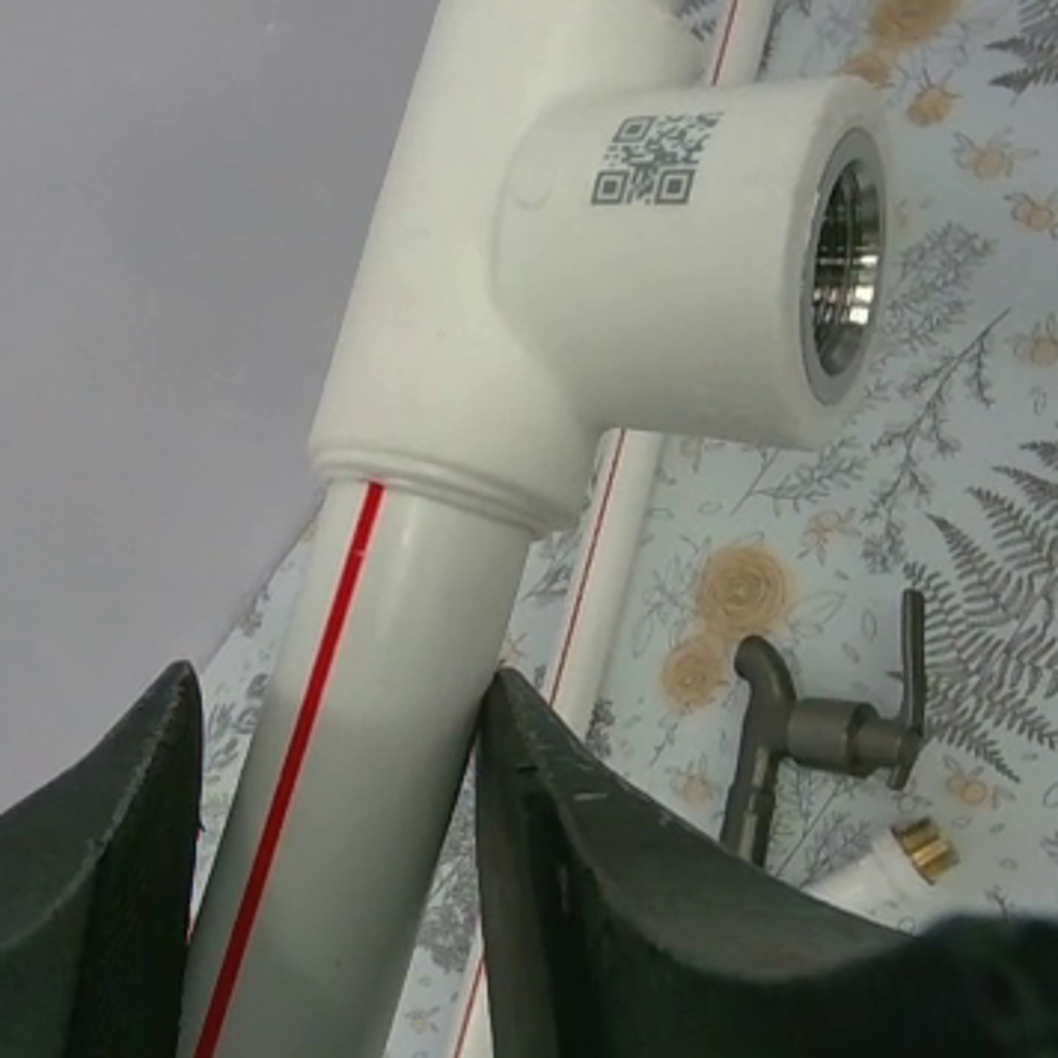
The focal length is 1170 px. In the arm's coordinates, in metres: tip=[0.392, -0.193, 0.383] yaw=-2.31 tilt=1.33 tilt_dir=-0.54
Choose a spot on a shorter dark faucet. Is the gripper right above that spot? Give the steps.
Shorter dark faucet: at (830, 735)
Going straight down, the gripper lands at: (346, 701)
Offset right in the image ≈ -0.038 m, ignoring height (the point only appears right of the landing spot because of the viewpoint)
Offset up in the image ≈ 0.065 m, ignoring height (the point only appears below the landing spot because of the viewpoint)
Image right, in the arm's axes = (cos(yaw), sin(yaw)) = (cos(-2.31), sin(-2.31)) = (-0.674, -0.739)
Image up, in the arm's axes = (-sin(yaw), cos(yaw)) = (0.739, -0.674)
Move = offset right × image right + offset up × image up = -0.038 × (-0.674, -0.739) + 0.065 × (0.739, -0.674) = (0.074, -0.016) m
New position = tip + move = (0.392, -0.193) + (0.074, -0.016) = (0.466, -0.209) m
Distance to move = √(0.074² + (-0.016)²) = 0.076 m
Lined up (within 0.02 m)? 0.076 ≥ 0.02, so no
